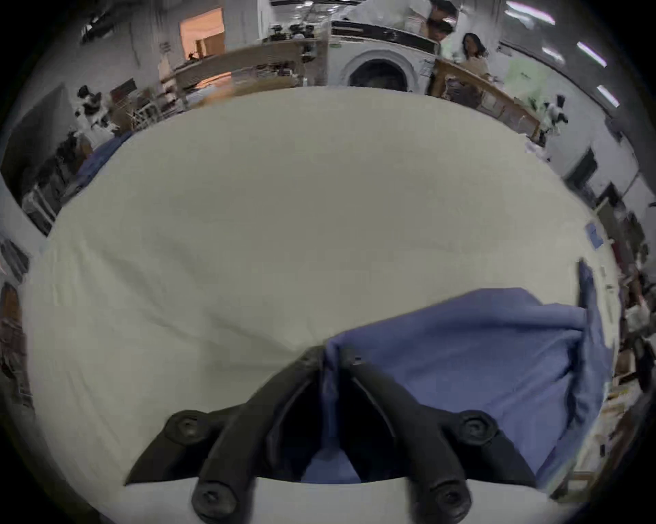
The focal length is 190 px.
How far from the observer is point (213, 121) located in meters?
0.28

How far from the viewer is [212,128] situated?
0.26 meters

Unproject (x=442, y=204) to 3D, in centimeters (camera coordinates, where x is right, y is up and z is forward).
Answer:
(11.6, 5.9, 17.1)

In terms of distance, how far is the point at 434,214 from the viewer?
0.542 ft

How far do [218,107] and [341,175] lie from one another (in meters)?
0.44

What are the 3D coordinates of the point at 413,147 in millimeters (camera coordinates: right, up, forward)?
(119, 160, 223)

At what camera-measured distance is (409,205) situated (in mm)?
168

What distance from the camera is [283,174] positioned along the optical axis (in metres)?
0.18

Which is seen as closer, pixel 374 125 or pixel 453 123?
pixel 374 125

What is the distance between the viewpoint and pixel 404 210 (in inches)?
6.53

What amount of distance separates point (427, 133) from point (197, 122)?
18.09 inches

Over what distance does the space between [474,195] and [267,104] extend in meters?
0.41

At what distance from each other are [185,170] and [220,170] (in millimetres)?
63

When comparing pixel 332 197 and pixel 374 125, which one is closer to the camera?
pixel 332 197

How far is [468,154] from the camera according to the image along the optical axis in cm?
23.7

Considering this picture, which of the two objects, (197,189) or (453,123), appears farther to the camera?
(453,123)

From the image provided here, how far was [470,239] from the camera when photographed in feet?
0.51

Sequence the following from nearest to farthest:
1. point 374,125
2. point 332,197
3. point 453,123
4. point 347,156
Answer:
point 332,197, point 347,156, point 374,125, point 453,123

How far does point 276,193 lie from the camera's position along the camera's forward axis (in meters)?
0.17

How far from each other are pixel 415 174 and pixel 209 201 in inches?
8.63

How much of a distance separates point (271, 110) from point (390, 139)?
23.4 centimetres

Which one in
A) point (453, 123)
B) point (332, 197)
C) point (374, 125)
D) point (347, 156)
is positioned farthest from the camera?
point (453, 123)

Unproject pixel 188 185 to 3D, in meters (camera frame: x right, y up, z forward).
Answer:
(-0.160, 0.088, 0.174)
